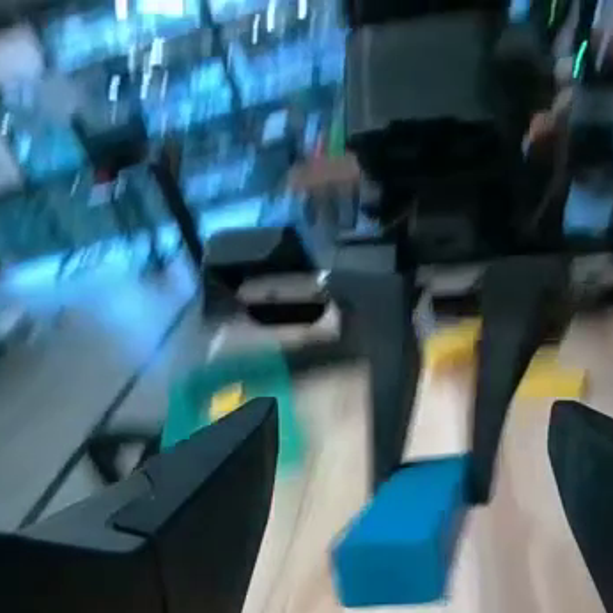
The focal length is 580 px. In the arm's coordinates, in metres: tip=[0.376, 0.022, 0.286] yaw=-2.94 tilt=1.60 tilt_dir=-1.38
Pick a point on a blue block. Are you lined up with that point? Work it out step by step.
Blue block: pixel (392, 551)
Going straight down, the gripper lands at: (460, 563)
Error right in the image ≈ -0.014 m
Error up in the image ≈ 0.003 m
Image right, in the arm's axes = (cos(yaw), sin(yaw)) = (cos(-2.94), sin(-2.94)) = (-0.980, -0.200)
Image up, in the arm's axes = (-sin(yaw), cos(yaw)) = (0.200, -0.980)
Move = error right × image right + error up × image up = -0.014 × (-0.980, -0.200) + 0.003 × (0.200, -0.980) = (0.014, 0.000) m
New position = tip + move = (0.376, 0.022) + (0.014, 0.000) = (0.390, 0.022) m
Length of the move = √(0.014² + 0.000²) = 0.014 m
Lined up (within 0.02 m)? 0.014 < 0.02, so yes
